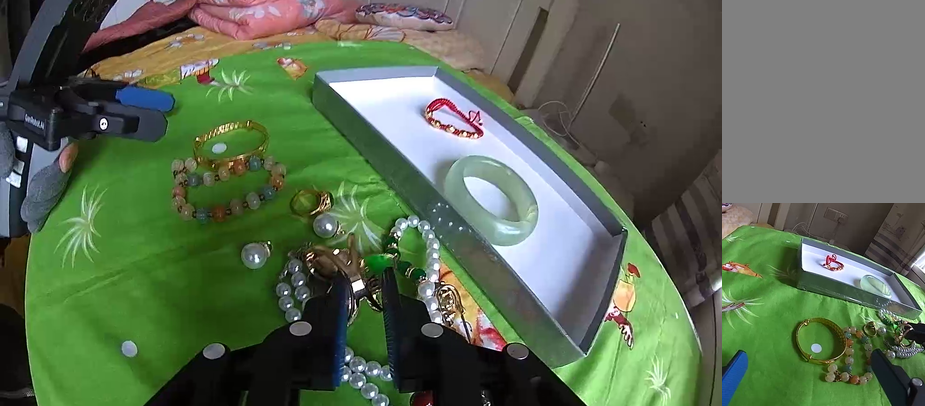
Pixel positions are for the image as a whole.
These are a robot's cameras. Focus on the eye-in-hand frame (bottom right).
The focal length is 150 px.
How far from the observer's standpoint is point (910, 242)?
75.4cm

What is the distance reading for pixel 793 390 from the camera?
4.54 inches

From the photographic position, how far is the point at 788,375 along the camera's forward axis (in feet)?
0.41

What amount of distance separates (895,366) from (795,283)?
18.8 cm

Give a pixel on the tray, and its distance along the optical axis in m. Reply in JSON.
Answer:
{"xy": [848, 293], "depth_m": 0.237}

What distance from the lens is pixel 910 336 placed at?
203 mm

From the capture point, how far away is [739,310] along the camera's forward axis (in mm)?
151

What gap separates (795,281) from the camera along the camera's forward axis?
0.23 m

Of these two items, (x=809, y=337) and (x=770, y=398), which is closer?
(x=770, y=398)

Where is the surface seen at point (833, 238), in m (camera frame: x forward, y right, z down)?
(1.098, 0.086, -0.521)

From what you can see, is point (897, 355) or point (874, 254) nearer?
point (897, 355)

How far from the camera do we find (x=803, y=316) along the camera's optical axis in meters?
0.19

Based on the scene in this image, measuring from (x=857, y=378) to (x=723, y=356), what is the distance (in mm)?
134

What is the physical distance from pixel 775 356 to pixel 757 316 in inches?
2.03

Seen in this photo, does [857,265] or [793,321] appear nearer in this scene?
[793,321]

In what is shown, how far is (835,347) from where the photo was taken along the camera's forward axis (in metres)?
0.17

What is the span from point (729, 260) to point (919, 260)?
89.2 centimetres

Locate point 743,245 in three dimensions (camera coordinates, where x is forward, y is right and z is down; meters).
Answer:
(0.267, -0.168, -0.129)
